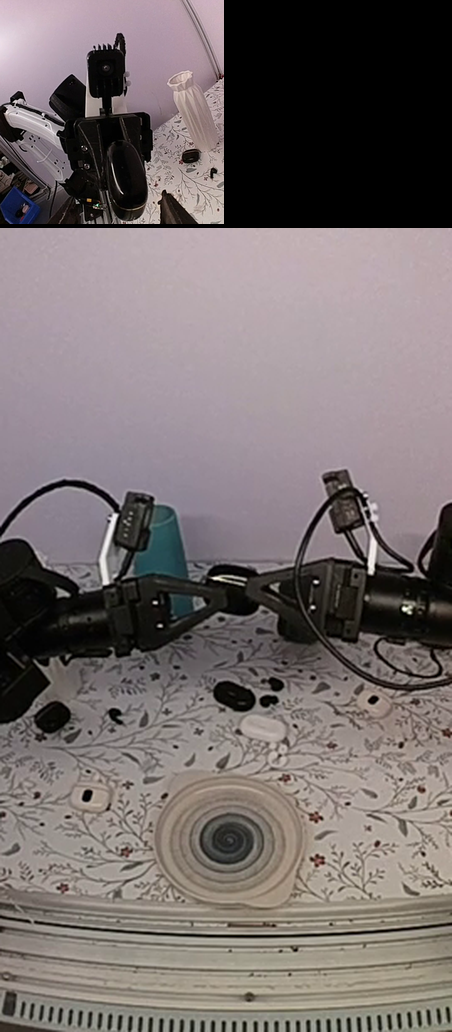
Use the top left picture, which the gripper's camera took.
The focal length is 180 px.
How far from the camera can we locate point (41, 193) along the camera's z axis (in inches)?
31.65

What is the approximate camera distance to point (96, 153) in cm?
14.2

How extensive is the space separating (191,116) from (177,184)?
0.194 metres

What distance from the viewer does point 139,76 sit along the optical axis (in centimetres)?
70.9

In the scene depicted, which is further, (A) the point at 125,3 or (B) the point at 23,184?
(B) the point at 23,184

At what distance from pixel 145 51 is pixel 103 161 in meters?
0.636

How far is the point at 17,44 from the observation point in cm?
58.2

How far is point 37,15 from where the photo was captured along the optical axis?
56.2 cm

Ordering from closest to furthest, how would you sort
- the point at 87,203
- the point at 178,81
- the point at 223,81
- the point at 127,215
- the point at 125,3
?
the point at 127,215, the point at 178,81, the point at 87,203, the point at 125,3, the point at 223,81

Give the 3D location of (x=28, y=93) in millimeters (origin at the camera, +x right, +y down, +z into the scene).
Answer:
(-334, -74, 646)

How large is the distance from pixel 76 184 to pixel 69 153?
0.388 m

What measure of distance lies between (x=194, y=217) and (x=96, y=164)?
0.353 m

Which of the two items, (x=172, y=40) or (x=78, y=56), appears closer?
(x=78, y=56)

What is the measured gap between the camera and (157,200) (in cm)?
44.0

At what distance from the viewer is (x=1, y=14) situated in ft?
1.730

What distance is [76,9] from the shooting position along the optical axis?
0.584 metres

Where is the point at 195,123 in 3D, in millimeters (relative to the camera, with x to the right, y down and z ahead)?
(217, 31, 422)

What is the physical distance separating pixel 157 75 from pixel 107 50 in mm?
601

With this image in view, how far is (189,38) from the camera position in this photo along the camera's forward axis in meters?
0.695

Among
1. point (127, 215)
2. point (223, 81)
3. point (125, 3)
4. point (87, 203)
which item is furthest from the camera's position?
point (223, 81)

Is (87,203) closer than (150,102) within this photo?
Yes

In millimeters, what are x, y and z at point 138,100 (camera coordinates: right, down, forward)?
(111, -48, 739)

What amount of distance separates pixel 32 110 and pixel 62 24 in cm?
38.5
